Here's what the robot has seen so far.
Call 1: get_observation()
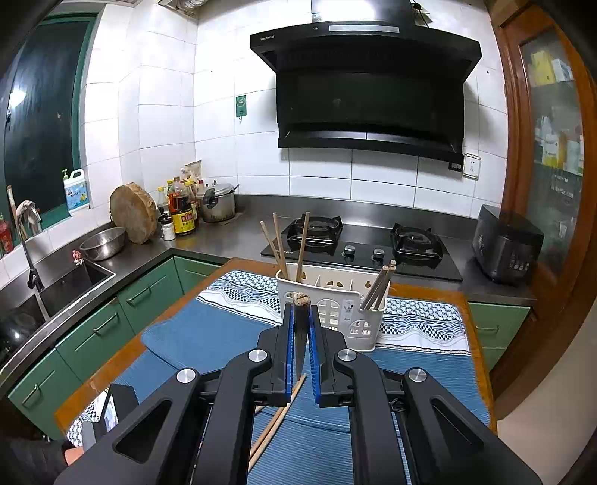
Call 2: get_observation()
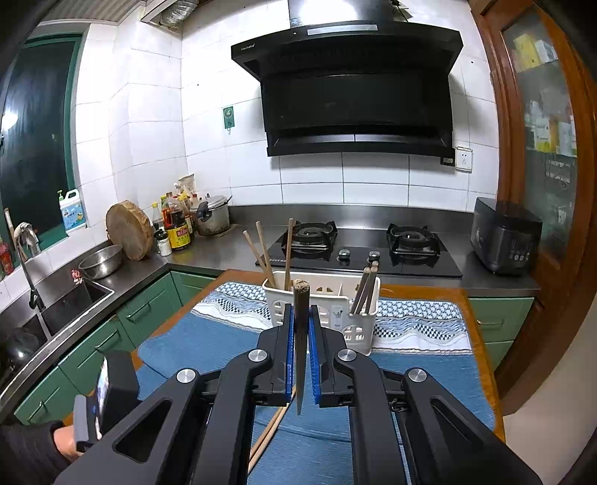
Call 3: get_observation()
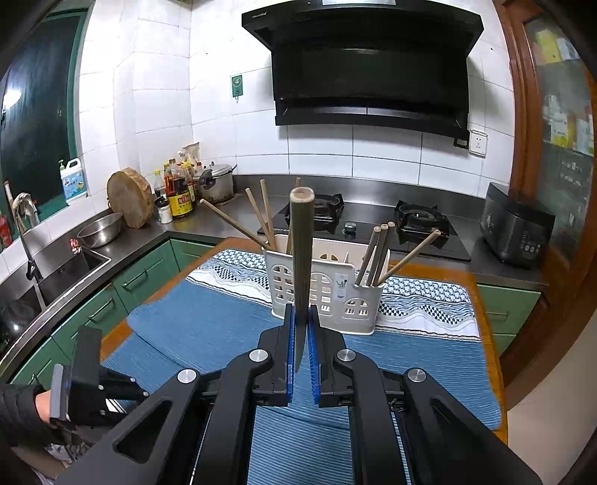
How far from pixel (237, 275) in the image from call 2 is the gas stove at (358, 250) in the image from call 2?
18.5 inches

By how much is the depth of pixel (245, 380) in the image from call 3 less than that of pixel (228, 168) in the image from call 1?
47.1 inches

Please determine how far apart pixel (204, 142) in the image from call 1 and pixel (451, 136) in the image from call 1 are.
53.8 inches

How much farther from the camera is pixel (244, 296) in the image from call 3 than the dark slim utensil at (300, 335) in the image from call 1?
14.0 inches

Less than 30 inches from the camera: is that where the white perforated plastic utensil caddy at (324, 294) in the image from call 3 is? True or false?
true

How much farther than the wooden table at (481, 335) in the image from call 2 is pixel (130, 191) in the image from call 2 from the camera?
23.7 inches

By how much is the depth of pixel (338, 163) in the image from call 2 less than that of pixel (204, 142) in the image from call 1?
7.2 inches

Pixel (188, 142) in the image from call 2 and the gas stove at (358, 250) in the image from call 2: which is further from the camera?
pixel (188, 142) in the image from call 2

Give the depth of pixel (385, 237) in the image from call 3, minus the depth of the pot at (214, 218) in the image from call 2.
-36.8 inches

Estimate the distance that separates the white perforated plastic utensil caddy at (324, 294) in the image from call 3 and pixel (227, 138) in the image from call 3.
46.3 inches

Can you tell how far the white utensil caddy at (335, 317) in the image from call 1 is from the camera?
15.1 inches

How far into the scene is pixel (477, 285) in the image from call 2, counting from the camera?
22.4 inches

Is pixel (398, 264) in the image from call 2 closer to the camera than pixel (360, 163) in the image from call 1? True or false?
true

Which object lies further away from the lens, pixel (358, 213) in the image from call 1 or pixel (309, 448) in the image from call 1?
pixel (358, 213) in the image from call 1

